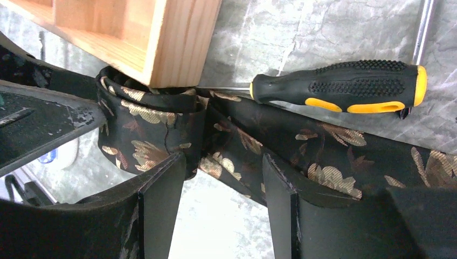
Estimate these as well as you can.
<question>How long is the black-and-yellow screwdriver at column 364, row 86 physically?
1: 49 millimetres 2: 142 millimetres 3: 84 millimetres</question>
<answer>3</answer>
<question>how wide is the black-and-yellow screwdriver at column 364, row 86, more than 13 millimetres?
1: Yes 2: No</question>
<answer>1</answer>
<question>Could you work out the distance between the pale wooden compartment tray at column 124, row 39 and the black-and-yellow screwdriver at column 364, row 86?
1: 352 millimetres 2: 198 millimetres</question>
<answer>2</answer>
